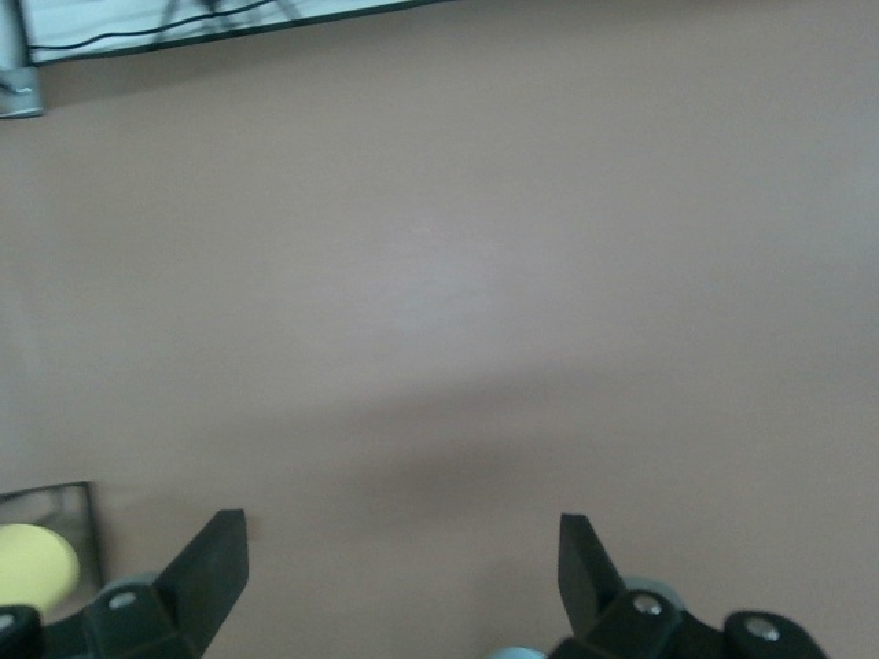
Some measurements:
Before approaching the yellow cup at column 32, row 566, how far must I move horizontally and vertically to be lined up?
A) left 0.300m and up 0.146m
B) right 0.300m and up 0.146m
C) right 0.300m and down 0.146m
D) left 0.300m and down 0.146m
D)
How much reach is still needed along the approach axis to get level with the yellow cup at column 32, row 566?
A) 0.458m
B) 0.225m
B)
